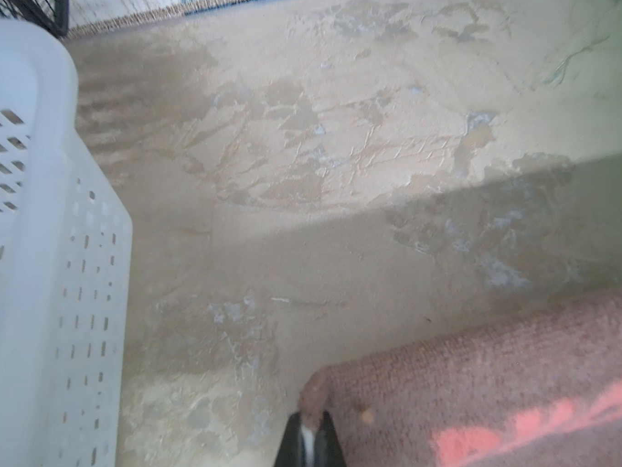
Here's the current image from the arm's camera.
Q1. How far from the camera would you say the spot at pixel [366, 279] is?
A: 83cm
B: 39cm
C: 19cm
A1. C

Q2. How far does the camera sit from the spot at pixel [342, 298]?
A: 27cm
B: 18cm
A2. B

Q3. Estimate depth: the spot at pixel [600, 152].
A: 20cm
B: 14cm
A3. A

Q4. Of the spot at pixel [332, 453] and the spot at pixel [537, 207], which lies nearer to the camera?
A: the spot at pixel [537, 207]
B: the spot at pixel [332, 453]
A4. B

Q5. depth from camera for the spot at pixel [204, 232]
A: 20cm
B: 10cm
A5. A

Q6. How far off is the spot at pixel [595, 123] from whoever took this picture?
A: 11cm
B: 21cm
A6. B

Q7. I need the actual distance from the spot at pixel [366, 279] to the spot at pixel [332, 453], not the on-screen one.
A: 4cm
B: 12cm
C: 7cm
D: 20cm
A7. B

